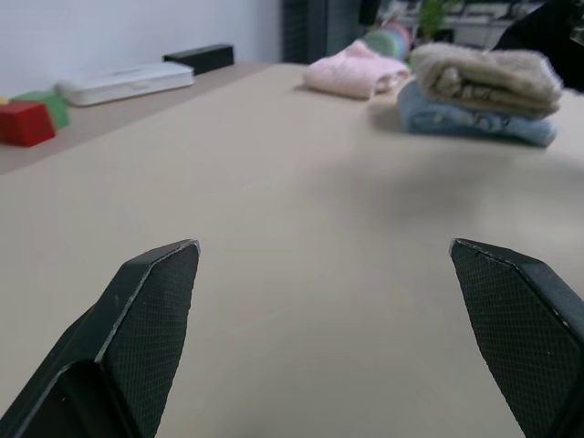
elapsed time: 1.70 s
[request] Please give distance of point 564,289 from the folded blue towel at 474,121. (Unit: cm)
[reply] 38.4 cm
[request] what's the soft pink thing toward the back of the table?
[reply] it looks like a folded pink cloth or towel.
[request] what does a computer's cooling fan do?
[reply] it moves air through the computer to carry heat away from the parts inside.
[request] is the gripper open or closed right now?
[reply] it's open
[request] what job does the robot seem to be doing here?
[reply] probably folding or stacking towels
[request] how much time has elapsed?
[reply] 1.70 s
